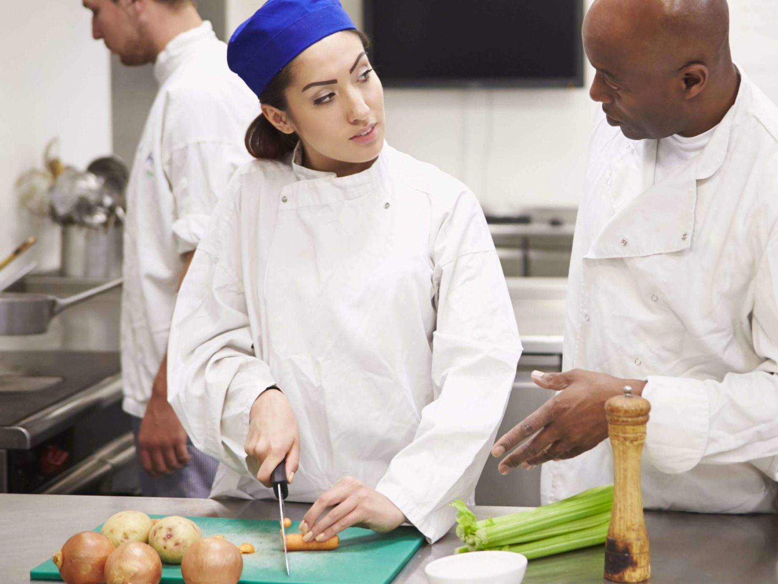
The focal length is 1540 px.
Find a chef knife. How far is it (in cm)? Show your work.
Pixel: (282, 509)
Edges: (278, 463), (286, 575)
Span in the image = √((286 − 278)² + (575 − 463)²) = 112 px
Actual span ≈ 19.3 cm
Depth = focal length × actual span ÷ span in the image = 1540 × 19.3 ÷ 112 = 265.4 cm
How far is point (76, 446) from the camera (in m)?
3.88
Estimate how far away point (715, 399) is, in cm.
264.8
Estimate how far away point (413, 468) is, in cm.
267.7
